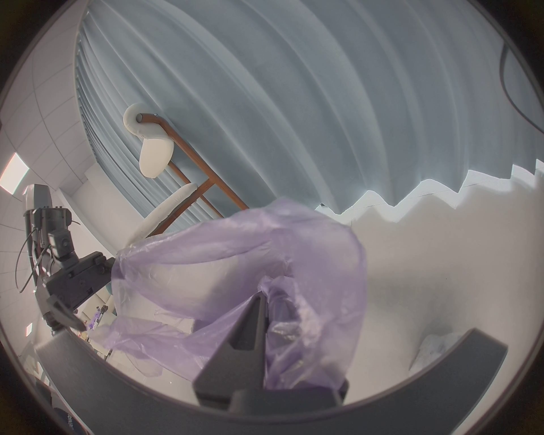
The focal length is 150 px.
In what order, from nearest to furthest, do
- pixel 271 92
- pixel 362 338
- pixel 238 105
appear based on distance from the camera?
pixel 362 338, pixel 271 92, pixel 238 105

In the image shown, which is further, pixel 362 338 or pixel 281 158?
pixel 281 158

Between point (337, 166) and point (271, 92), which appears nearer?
point (271, 92)

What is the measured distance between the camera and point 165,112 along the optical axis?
443 millimetres

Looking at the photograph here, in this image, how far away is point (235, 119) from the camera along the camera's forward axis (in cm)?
41.2

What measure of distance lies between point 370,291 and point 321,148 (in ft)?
1.303

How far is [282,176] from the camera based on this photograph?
0.513m

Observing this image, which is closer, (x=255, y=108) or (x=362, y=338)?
(x=362, y=338)

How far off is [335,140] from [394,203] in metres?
0.260

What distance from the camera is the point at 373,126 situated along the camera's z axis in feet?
0.909

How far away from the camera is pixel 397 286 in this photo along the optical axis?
24.6 cm

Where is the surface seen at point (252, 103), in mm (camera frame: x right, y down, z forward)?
(-59, -367, 399)

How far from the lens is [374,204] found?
0.424m

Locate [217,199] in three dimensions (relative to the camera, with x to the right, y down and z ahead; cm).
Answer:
(-28.9, -9.7, 75.4)

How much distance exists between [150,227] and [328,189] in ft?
1.829

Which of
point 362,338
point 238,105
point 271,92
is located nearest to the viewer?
point 362,338

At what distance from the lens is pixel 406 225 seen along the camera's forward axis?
0.310 meters

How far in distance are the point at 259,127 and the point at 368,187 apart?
0.428 metres

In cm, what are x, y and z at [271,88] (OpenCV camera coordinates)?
(-0.1, -33.0, 30.0)

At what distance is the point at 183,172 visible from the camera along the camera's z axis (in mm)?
678

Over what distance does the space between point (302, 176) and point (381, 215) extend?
0.299m

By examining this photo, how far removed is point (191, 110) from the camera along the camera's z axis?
0.460 metres

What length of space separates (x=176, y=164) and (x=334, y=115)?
73.5 cm
